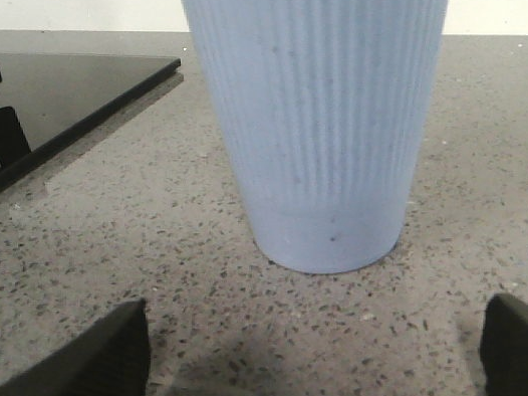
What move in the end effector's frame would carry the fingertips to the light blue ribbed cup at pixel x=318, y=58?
left by 1 millimeter, up by 62 millimeters and forward by 19 millimeters
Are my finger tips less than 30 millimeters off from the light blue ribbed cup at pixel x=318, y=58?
no
